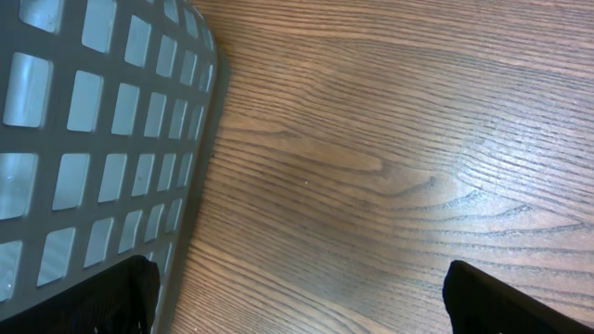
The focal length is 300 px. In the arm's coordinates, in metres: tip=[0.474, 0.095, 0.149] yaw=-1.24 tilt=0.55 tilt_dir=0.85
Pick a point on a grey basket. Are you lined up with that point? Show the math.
Grey basket: at (114, 70)
Spot straight below the gripper: (351, 213)
Gap right in the image ≈ -0.094 m
Gap up in the image ≈ 0.079 m
Image right, in the arm's axes = (cos(yaw), sin(yaw)) = (cos(-1.24), sin(-1.24)) = (0.325, -0.946)
Image up, in the arm's axes = (-sin(yaw), cos(yaw)) = (0.946, 0.325)
Move = gap right × image right + gap up × image up = -0.094 × (0.325, -0.946) + 0.079 × (0.946, 0.325) = (0.044, 0.115) m
Goal = tip + move = (0.474, 0.095) + (0.044, 0.115) = (0.518, 0.210) m
Distance to move = √(0.044² + 0.115²) = 0.123 m
Lined up (within 0.02 m)? 0.123 ≥ 0.02, so no
